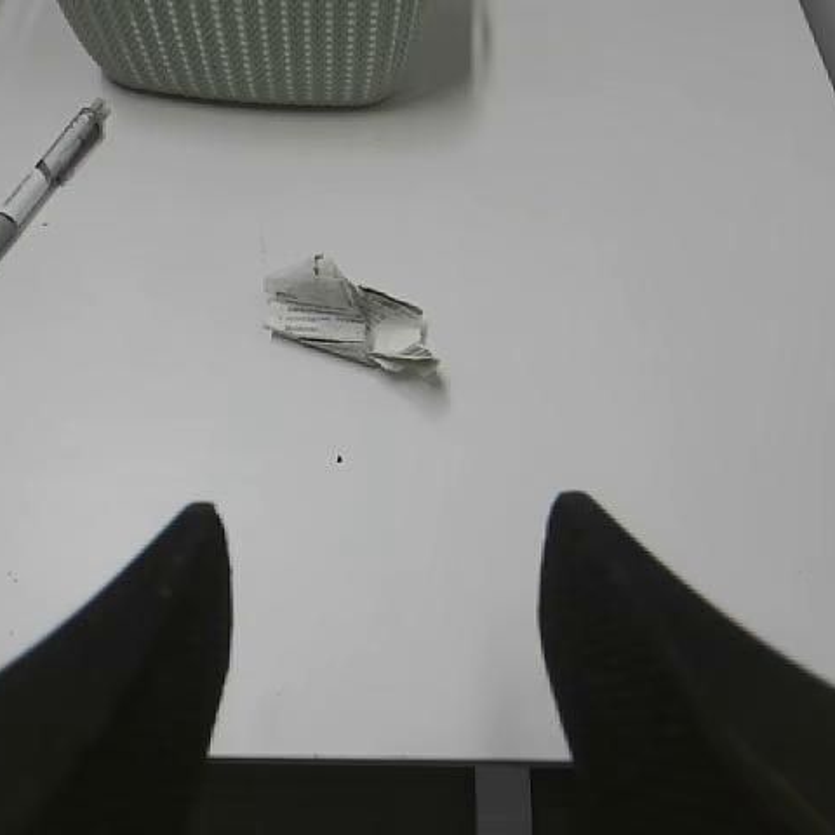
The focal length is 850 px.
the waste paper located at <348, 319> lateral side vs the fingertips - Left.
remaining end effector advance to the waste paper located at <348, 319> - 26.4 centimetres.
